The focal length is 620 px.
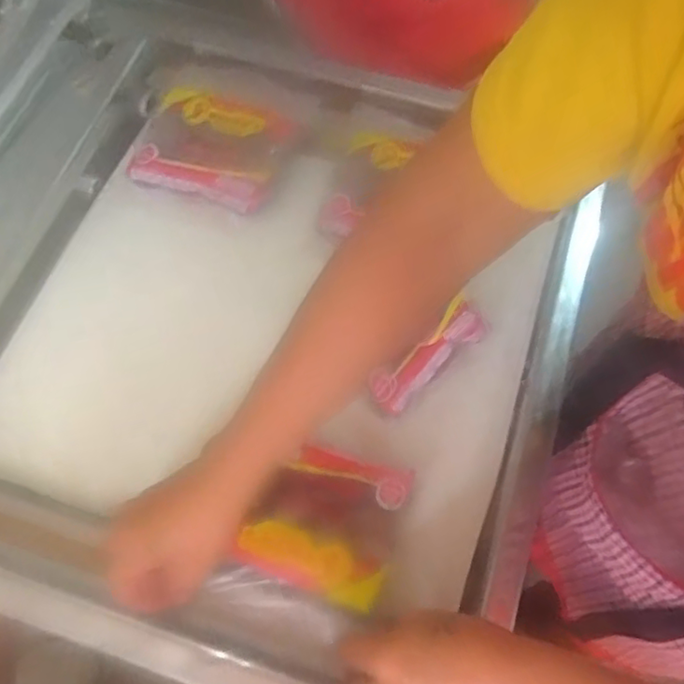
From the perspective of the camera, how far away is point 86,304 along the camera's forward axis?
1.757 ft

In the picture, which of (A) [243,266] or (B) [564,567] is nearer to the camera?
(A) [243,266]

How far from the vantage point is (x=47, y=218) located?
58.1cm

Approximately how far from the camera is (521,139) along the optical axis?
0.868 feet

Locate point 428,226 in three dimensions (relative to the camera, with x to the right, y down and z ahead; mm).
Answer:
(45, -59, 326)

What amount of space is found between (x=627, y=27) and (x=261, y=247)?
0.38 m

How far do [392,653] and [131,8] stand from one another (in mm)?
1295

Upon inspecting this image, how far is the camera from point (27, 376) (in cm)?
51.2

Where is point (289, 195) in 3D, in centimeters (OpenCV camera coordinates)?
(-4.8, -13.2, 57.1)

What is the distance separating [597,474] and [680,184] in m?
0.30

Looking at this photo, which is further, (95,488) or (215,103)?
(215,103)

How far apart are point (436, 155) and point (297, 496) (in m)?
0.25

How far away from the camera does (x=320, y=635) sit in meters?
0.41

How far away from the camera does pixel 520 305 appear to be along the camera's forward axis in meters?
0.55

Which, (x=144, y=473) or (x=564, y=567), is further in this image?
(x=564, y=567)

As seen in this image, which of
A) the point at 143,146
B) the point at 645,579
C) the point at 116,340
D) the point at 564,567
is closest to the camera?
the point at 645,579

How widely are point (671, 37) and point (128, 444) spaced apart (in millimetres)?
439

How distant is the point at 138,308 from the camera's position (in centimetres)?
53.7

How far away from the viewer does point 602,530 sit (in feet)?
1.59

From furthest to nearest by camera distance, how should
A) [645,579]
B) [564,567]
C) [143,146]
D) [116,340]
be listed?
[564,567]
[143,146]
[116,340]
[645,579]

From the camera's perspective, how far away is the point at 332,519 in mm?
432

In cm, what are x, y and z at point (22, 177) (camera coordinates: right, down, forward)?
(-29.3, -15.1, 57.9)

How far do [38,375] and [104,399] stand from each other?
0.196 feet
